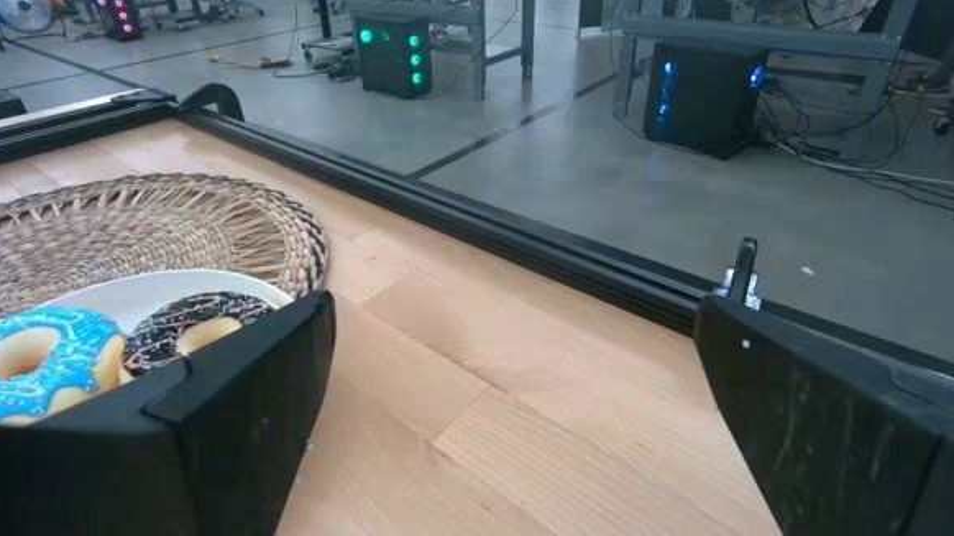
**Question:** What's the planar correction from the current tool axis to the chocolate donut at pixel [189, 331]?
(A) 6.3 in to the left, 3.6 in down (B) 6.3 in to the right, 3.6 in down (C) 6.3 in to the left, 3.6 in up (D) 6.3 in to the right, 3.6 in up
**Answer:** (A) 6.3 in to the left, 3.6 in down

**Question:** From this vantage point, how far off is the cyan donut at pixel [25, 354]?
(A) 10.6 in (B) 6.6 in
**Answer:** (A) 10.6 in

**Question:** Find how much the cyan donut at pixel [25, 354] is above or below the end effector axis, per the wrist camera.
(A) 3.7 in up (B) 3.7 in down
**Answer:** (B) 3.7 in down

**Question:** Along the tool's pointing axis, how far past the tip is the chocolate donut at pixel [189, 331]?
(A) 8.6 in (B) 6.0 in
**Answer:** (B) 6.0 in

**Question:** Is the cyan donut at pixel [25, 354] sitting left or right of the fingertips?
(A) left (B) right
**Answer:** (A) left

